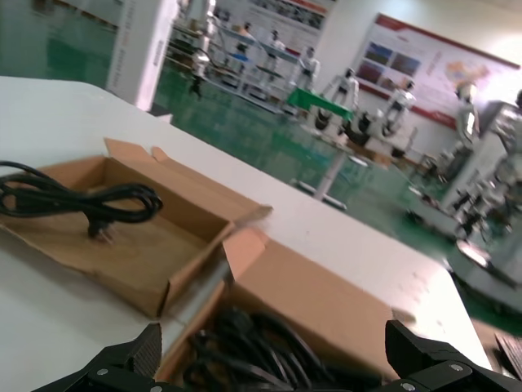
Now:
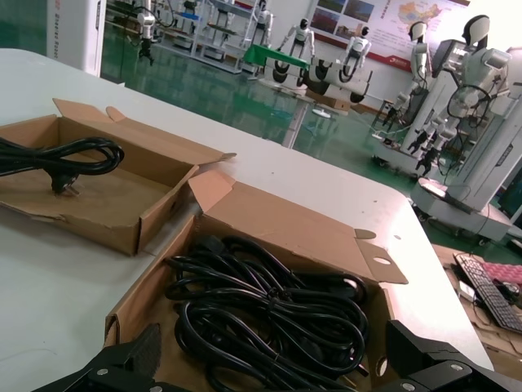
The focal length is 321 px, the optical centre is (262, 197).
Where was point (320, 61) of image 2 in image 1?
[365, 115]
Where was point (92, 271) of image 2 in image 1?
[111, 333]
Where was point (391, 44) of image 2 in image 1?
[436, 100]
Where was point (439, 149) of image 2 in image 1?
[482, 213]
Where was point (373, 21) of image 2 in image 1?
[418, 77]
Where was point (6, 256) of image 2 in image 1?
[29, 305]
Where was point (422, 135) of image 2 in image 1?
[465, 198]
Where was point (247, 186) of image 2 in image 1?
[281, 245]
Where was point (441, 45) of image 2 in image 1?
[489, 105]
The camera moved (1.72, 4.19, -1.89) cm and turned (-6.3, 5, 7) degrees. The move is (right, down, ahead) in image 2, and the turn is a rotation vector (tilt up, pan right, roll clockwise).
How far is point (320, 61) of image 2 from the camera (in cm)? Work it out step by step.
Match in image 1: (365, 115)
Lens distortion: small
Without the rotation = (365, 115) rotated by (6.3, -5, -7) degrees = (325, 68)
Shift in y = 68 - 61 = 7 px, too small to triangulate
Estimated depth ≈ 170.7 cm
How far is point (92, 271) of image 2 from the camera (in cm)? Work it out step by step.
Match in image 1: (111, 333)
Lens distortion: small
Without the rotation = (111, 333) rotated by (6.3, -5, -7) degrees = (99, 317)
Shift in y = 317 - 271 = 46 px
Pixels from centre = 317 - 197 = 120 px
Depth = (focal length · move down - pixels from centre · move ahead) / shift = (321 · 4.19 - 120 · (-1.89)) / 46 = (1344.99 - (-226.8)) / 46 = 1571.79 / 46 = 34.2 cm
